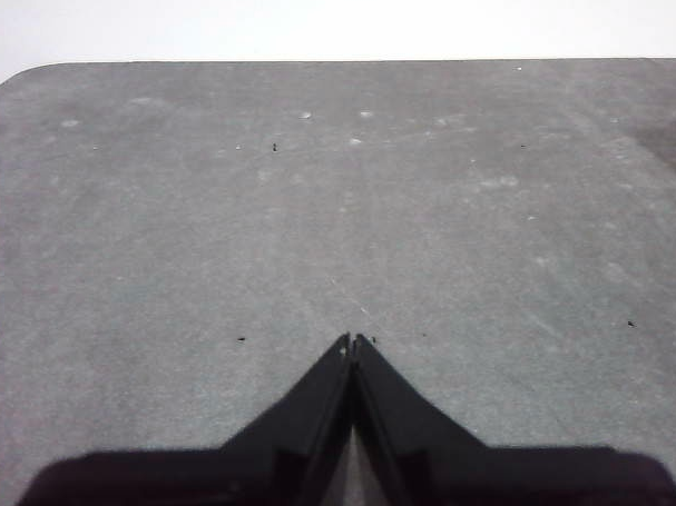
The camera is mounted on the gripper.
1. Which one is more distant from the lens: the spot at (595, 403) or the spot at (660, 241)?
The spot at (660, 241)
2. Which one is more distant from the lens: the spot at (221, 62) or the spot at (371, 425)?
The spot at (221, 62)
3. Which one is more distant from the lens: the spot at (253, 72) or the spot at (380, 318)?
The spot at (253, 72)
